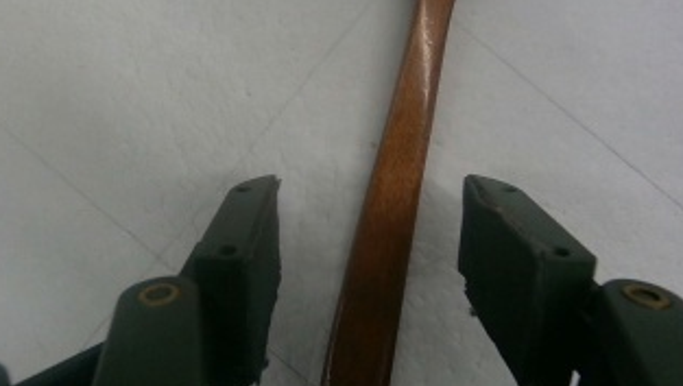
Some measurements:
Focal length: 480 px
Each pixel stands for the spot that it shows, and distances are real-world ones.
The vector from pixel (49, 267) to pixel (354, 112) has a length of 85 millimetres.
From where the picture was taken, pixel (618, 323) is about 62 millimetres away.
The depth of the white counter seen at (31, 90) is 115 millimetres.
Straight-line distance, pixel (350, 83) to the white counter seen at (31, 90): 79 millimetres.
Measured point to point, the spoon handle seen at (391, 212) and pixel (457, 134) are 27 millimetres apart.
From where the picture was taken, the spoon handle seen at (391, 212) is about 112 millimetres away.
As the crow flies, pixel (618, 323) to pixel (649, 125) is 81 millimetres.
